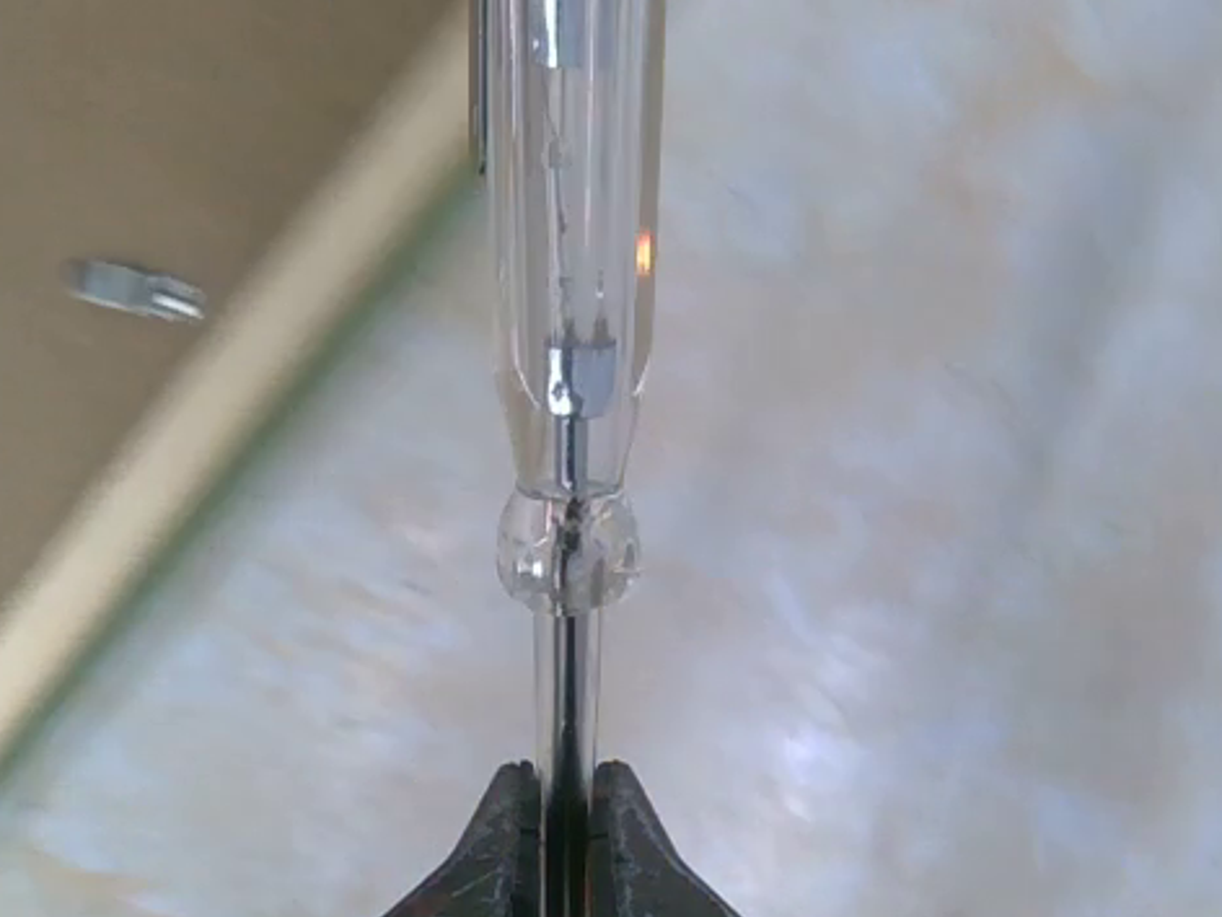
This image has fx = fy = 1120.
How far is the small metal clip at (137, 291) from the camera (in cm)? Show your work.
Physical span ~ 2.8 cm
Edges: (69, 276), (203, 306)
Apparent span = sqrt((203 - 69)**2 + (306 - 276)**2) = 137 px
Distance = focal length * physical span / apparent span = 1120 * 2.8 / 137 = 22.9 cm
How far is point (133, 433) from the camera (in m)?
0.23
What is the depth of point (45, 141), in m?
0.22
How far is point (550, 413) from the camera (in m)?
0.10
